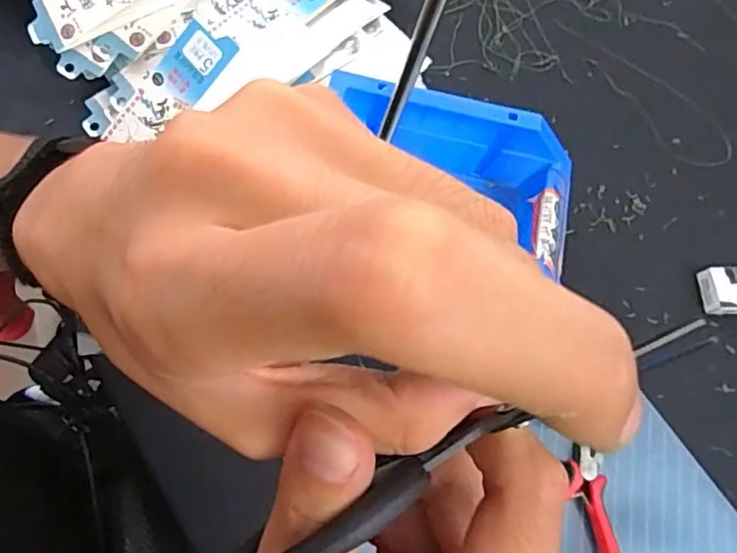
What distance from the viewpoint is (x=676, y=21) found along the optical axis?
0.589m

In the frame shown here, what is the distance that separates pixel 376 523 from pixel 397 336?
8.2 centimetres

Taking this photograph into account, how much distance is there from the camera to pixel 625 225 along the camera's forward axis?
20.29 inches

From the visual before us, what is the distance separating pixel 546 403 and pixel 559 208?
40.3cm

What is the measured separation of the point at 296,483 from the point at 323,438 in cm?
1.6

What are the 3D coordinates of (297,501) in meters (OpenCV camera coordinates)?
(-0.016, 0.048, 0.133)

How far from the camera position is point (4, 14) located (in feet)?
1.524

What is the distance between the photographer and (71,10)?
43.3cm

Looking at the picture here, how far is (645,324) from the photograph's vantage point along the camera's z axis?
491 millimetres

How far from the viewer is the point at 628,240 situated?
20.13 inches

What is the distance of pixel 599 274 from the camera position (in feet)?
1.640

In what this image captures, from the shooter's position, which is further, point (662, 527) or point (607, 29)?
point (607, 29)

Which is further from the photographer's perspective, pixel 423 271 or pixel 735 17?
pixel 735 17

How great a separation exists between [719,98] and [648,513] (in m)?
0.347

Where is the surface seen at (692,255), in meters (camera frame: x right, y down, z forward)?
(0.240, -0.019, 0.515)

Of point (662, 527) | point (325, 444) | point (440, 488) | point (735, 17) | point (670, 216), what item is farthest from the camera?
point (735, 17)

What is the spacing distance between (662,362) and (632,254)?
0.083m

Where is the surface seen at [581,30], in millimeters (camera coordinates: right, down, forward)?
(182, -220, 567)

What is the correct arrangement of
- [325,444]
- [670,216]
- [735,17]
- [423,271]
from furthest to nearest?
[735,17] → [670,216] → [325,444] → [423,271]

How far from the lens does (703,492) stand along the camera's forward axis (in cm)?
46.1

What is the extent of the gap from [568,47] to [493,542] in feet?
1.676

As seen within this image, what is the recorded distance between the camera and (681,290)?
50.4cm

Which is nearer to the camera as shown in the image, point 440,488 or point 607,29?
point 440,488
